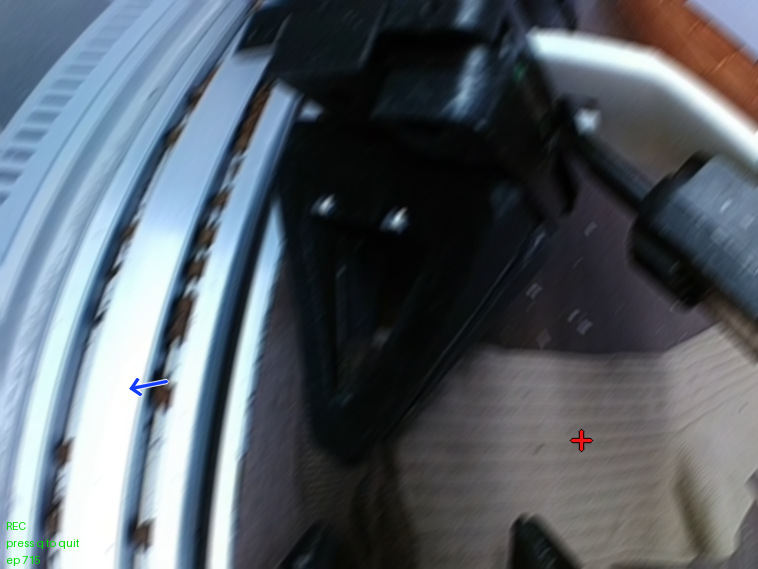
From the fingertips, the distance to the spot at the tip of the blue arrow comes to 95 mm.
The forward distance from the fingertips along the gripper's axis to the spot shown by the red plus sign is 54 mm.
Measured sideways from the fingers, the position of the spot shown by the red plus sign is 58 mm to the right.
